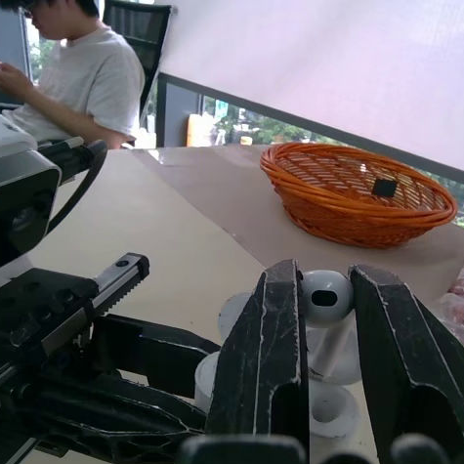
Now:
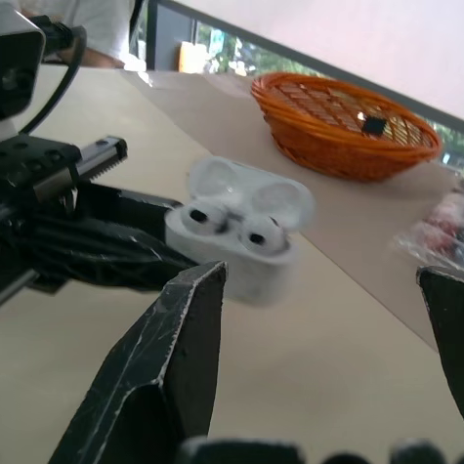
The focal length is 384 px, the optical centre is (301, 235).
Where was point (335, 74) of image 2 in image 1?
[338, 136]
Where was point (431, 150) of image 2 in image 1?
[446, 213]
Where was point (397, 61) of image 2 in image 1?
[399, 121]
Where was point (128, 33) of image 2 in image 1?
[138, 110]
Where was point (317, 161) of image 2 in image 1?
[332, 232]
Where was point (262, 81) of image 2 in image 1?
[270, 154]
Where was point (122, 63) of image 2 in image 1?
[133, 138]
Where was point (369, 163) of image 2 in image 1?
[386, 231]
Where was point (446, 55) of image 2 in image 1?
[448, 113]
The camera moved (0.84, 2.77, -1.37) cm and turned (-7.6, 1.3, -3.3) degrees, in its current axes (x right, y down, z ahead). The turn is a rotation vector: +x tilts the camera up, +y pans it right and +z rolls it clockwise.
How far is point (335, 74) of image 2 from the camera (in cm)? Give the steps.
Match in image 1: (338, 136)
Lens distortion: small
With the camera's turn undone = (338, 136) rotated by (7.6, -1.3, 3.3) degrees = (338, 82)
Shift in y = 82 - 74 = 8 px, too small to triangulate
Depth by eye ≈ 95.4 cm
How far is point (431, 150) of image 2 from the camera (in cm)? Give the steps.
Match in image 1: (446, 213)
Lens distortion: small
With the camera's turn undone = (446, 213) rotated by (7.6, -1.3, 3.3) degrees = (441, 170)
Shift in y = 170 - 150 = 20 px
Pixels from centre = 170 - 235 = -65 px
Depth = (focal length × move down - pixels from centre × move ahead) / shift = (384 × 2.77 - (-65) × (-1.37)) / 20 = (1063.68 - 89.05) / 20 = 974.63 / 20 = 48.7 cm
